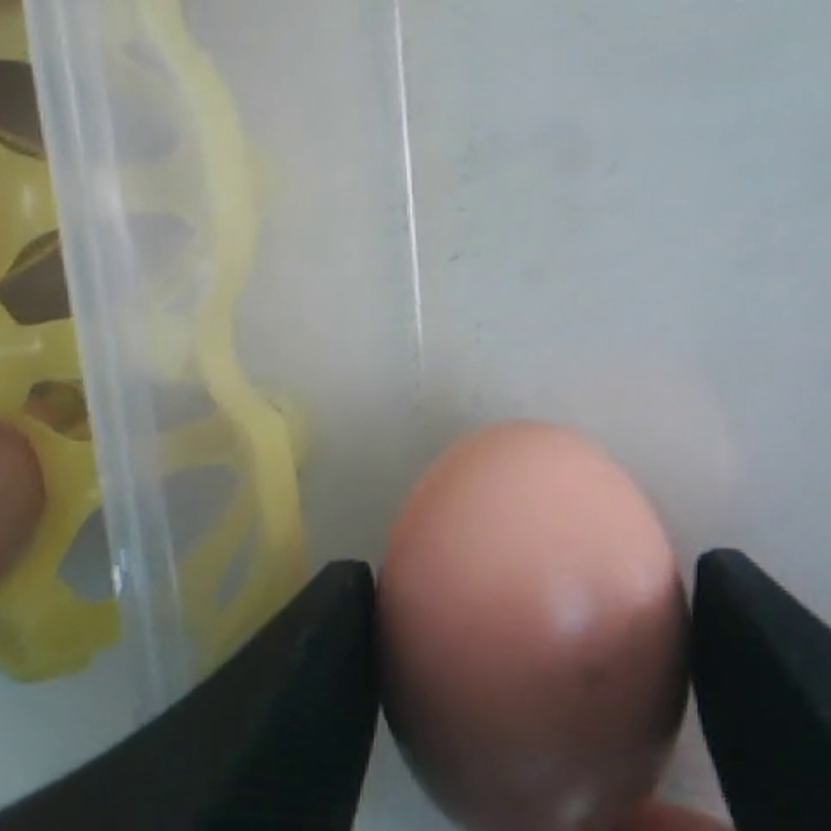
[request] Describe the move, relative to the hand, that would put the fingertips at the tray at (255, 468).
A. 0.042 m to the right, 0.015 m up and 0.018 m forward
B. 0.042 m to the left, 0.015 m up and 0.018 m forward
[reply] B
